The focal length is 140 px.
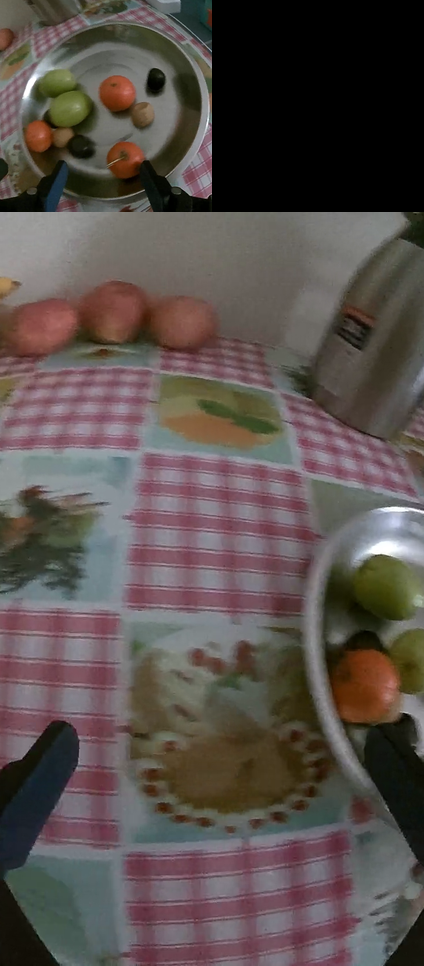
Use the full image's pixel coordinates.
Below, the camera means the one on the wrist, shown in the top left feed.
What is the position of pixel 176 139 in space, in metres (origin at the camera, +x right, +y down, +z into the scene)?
(0.072, 0.032, 0.129)

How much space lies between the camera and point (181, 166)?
0.326 ft

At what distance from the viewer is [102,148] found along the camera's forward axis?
6.13 inches

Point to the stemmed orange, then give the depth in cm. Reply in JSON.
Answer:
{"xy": [125, 162], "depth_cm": 11.6}

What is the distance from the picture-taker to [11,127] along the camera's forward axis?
20.8cm

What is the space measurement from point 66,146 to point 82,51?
5.66 inches

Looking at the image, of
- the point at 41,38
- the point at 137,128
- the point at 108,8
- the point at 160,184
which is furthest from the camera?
the point at 41,38

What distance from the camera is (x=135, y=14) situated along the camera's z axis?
229 mm

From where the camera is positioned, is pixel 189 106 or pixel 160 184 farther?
pixel 189 106

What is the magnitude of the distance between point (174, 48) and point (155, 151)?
0.403 ft

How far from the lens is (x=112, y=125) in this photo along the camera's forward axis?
0.16 m

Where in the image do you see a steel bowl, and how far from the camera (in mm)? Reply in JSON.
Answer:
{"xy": [199, 97], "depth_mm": 118}

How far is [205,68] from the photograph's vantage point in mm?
157

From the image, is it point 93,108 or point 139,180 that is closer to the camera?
point 139,180

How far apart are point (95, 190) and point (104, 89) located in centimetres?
10.2

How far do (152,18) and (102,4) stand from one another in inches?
5.19

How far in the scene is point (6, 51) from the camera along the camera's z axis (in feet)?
1.06

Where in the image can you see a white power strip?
(158,0)

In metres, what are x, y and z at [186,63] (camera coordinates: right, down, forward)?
(0.090, -0.050, 0.137)

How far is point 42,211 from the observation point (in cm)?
5.3
